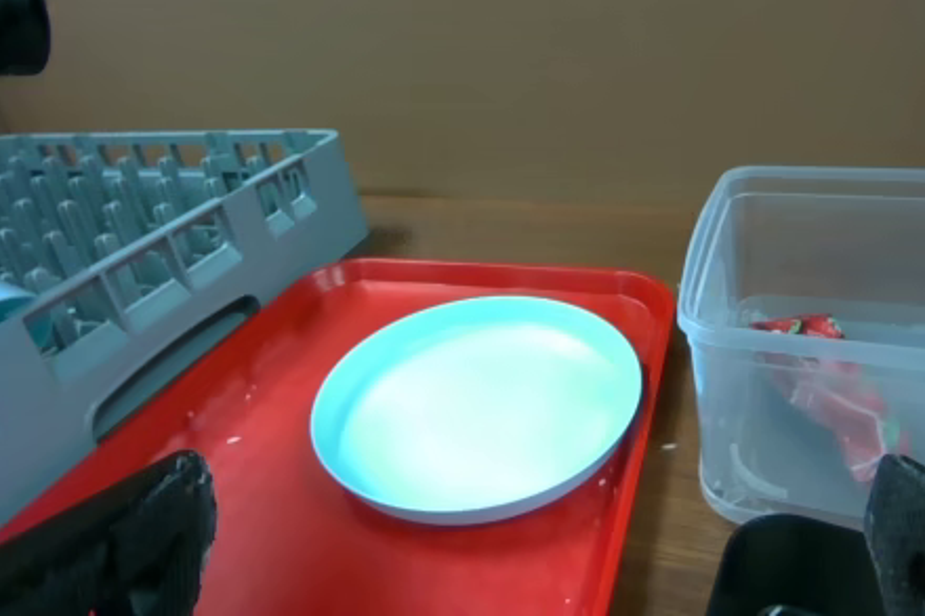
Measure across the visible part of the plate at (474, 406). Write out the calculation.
True span: about 17.9 cm
Edge pixels: (313, 434), (639, 387)
Apparent span = sqrt((639 - 313)^2 + (434 - 387)^2) = 329 px
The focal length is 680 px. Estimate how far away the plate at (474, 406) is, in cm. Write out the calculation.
Distance = focal length * true span / apparent span = 680 * 17.9 / 329 = 37.0 cm
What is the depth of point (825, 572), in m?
0.253
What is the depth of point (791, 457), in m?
0.290
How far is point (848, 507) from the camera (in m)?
0.287
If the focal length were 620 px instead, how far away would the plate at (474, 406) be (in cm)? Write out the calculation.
Distance = focal length * true span / apparent span = 620 * 17.9 / 329 = 33.7 cm
